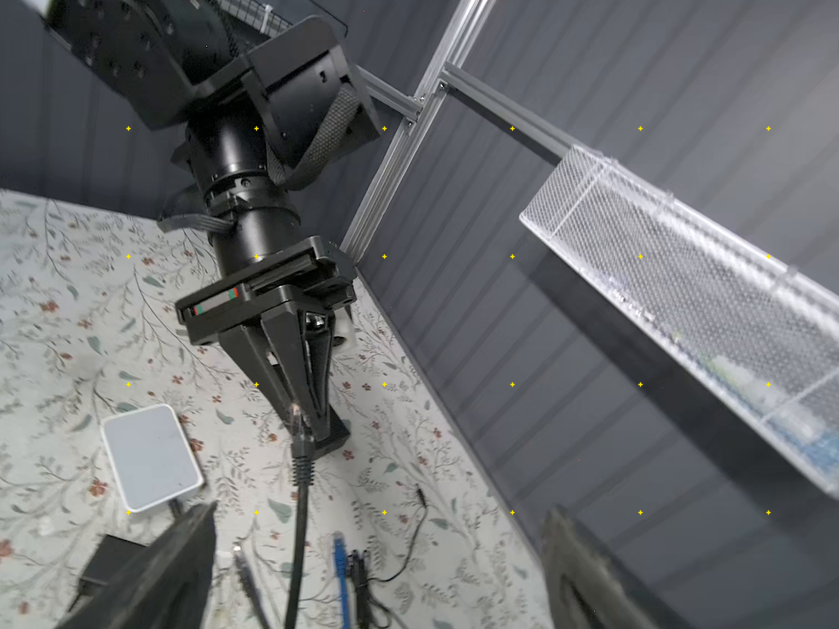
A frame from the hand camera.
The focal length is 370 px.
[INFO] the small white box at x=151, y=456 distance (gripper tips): 38.4 cm
